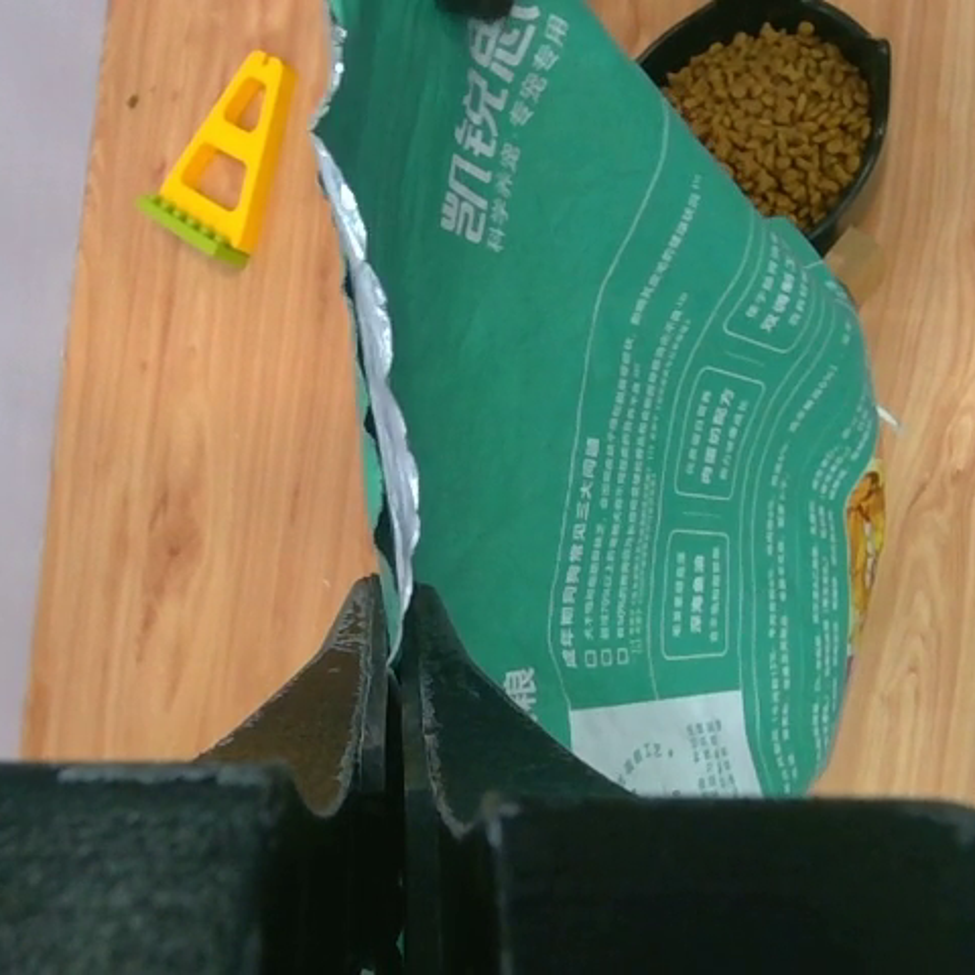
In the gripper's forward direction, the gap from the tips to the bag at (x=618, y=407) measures 0.047 m.
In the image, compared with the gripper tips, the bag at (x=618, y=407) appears higher.
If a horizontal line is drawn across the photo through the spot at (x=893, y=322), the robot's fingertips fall below it.
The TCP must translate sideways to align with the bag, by 0.045 m to the right.
